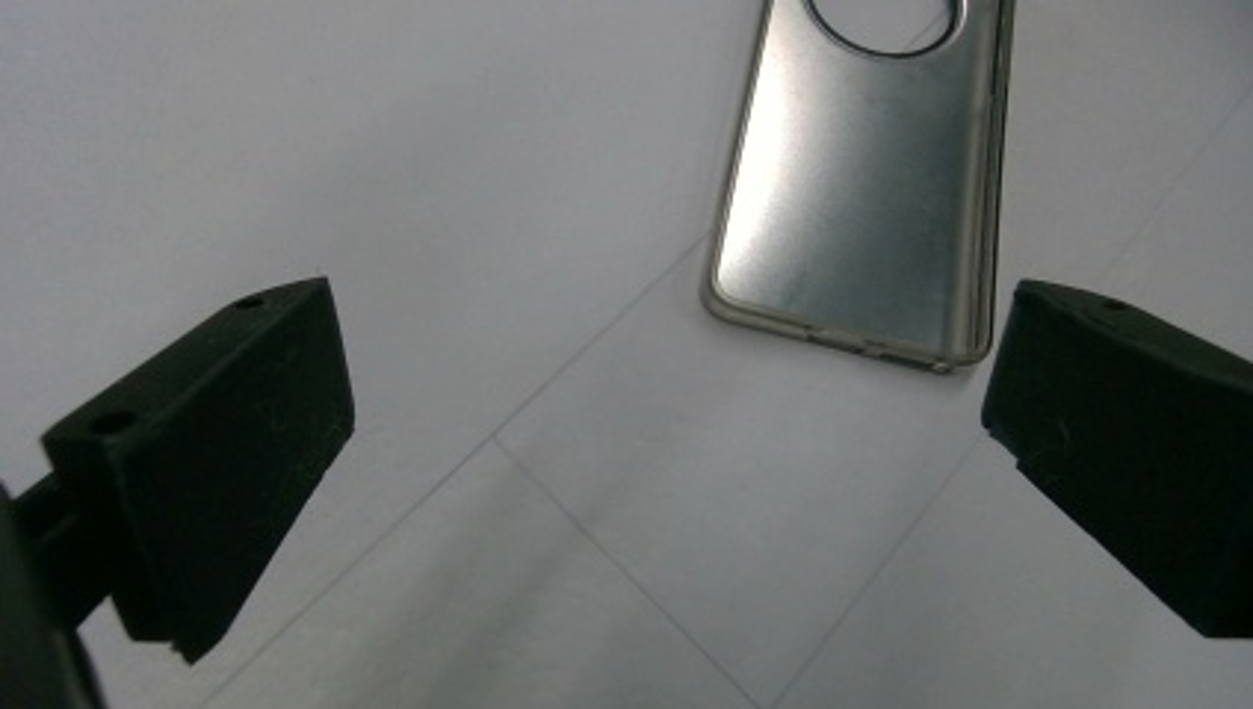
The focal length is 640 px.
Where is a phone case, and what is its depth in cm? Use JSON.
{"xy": [870, 190], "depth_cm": 19.3}
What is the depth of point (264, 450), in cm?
7.0
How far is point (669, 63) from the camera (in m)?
0.20
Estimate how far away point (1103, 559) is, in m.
0.16
